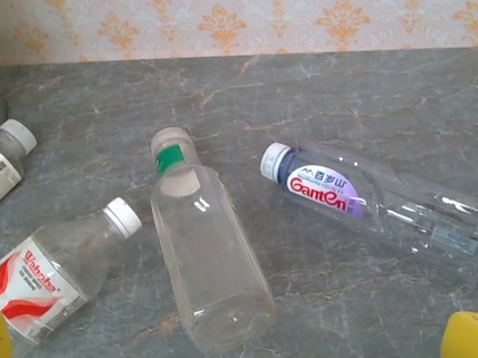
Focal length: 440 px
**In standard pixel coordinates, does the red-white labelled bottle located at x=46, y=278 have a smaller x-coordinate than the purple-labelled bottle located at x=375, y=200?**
yes

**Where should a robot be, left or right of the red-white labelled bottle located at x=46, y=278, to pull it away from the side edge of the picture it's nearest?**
right

